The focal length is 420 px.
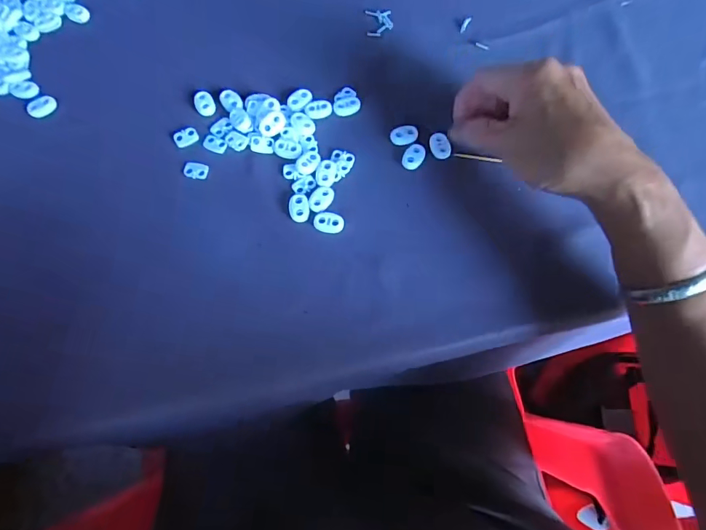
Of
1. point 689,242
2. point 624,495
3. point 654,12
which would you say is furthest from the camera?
point 654,12

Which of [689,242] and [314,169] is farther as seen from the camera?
[314,169]

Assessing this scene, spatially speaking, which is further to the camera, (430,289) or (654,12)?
(654,12)

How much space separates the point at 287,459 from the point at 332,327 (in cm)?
15.4

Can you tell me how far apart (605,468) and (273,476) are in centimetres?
26.6

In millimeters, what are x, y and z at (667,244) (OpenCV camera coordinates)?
(169, -11, 229)

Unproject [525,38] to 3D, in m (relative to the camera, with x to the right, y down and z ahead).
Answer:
(0.152, -0.201, 0.376)

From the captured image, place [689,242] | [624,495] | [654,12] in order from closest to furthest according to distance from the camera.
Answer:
[689,242] < [624,495] < [654,12]

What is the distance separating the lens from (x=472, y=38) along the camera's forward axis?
374mm

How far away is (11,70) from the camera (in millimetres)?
364

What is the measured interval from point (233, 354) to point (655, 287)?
279 mm

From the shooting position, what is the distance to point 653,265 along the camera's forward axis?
0.773 ft

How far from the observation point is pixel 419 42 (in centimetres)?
37.3

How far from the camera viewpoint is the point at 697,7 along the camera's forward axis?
1.262ft

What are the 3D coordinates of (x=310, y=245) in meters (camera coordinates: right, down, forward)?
(-0.032, -0.014, 0.317)

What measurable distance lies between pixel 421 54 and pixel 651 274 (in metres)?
0.252

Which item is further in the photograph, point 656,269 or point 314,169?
point 314,169

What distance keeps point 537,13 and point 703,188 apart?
0.206 m

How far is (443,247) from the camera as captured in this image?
1.063 ft

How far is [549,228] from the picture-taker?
32.0 cm

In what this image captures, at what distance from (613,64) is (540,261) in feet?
0.628

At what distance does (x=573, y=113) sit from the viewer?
0.244 m

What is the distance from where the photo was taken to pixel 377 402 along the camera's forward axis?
41.4cm
